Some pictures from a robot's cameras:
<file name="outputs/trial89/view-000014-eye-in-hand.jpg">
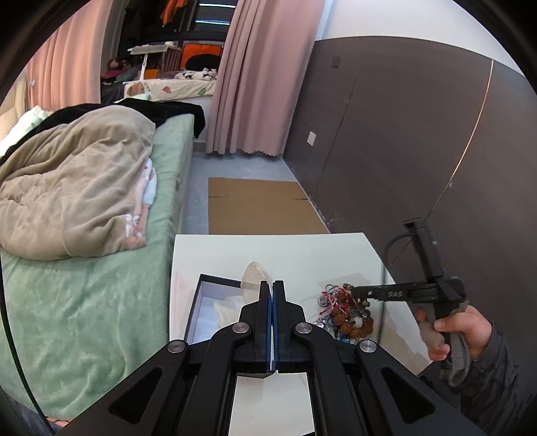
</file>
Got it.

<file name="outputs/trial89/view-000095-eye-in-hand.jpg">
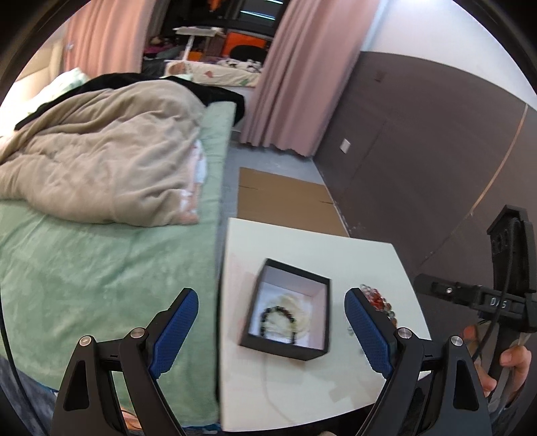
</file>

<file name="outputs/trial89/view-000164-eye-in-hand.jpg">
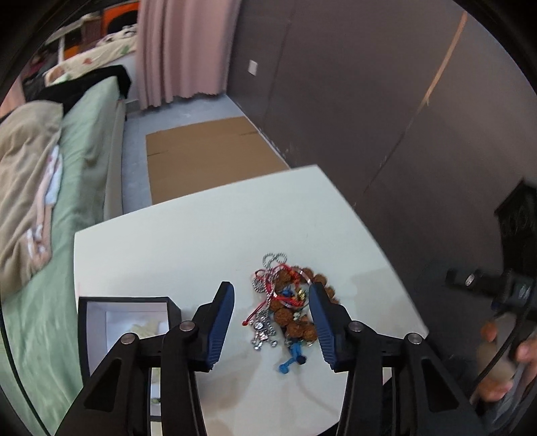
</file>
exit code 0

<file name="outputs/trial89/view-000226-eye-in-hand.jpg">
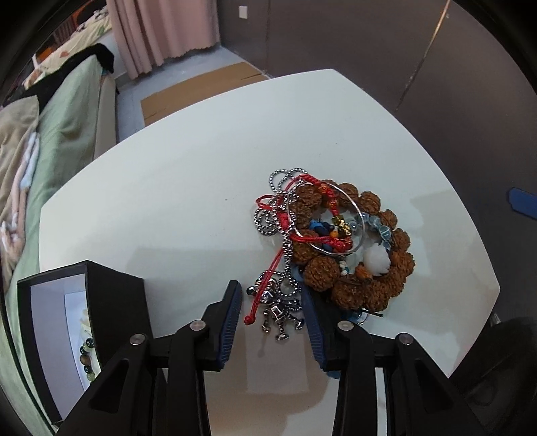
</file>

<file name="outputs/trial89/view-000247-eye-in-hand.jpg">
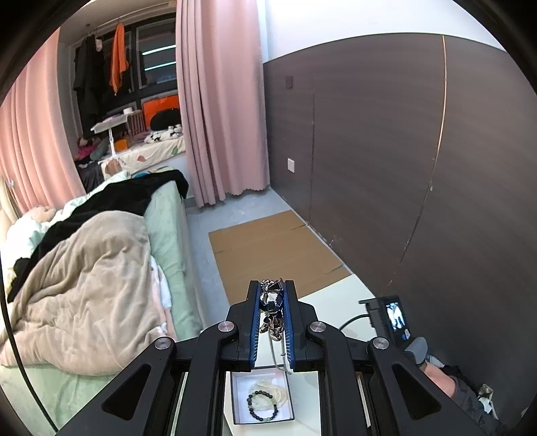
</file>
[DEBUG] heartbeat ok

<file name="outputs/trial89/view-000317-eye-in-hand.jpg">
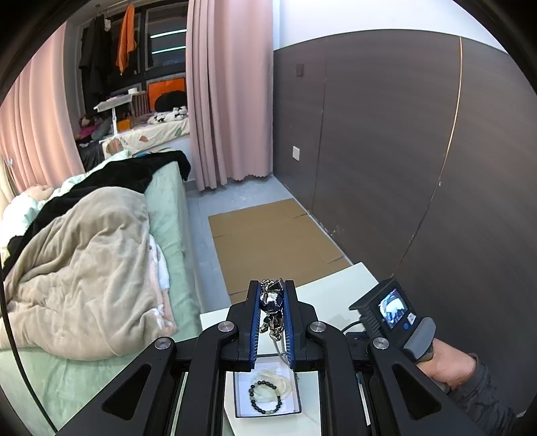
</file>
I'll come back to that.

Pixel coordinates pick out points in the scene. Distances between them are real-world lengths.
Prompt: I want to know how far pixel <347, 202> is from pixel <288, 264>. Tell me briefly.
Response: Around 18.2 inches.

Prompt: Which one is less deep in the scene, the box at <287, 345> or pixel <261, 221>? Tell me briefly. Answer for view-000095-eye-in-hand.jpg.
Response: The box at <287, 345>, I think.

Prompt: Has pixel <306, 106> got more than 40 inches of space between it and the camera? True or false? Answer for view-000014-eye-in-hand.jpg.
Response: true

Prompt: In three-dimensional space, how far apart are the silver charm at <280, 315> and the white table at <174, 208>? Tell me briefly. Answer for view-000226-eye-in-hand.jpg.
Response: Roughly 4.2 inches in a straight line.

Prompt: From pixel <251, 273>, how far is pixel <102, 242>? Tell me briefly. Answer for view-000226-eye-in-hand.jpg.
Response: 5.1 inches or so.

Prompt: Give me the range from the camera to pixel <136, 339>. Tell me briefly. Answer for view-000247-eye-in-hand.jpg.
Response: 14.1 inches or so.

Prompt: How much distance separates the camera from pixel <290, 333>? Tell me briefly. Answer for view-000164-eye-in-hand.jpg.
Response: About 7.6 inches.

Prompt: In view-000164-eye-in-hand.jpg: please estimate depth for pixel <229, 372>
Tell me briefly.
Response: 7.1 inches from the camera.

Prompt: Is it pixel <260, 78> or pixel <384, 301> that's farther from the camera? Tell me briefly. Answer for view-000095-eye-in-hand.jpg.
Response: I think pixel <260, 78>.

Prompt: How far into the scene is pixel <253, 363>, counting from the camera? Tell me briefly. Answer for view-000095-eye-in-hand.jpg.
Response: It's roughly 9.1 inches from the lens.

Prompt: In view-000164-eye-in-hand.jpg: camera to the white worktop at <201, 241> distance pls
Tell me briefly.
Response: Roughly 10.1 inches.

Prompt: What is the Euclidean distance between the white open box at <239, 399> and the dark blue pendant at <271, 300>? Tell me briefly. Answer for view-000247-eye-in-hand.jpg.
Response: The distance is about 14.2 inches.

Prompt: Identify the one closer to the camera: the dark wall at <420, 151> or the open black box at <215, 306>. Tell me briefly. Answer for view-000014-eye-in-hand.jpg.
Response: The nearer one is the open black box.

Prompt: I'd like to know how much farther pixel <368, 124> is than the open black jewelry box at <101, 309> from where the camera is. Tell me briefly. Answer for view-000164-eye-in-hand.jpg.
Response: Looks like 15.9 inches.

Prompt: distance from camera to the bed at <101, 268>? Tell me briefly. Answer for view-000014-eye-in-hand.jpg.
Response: The camera is 10.6 inches from the bed at <101, 268>.

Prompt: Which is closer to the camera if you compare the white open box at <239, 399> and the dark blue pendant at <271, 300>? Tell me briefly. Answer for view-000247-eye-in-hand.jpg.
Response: The dark blue pendant is in front.

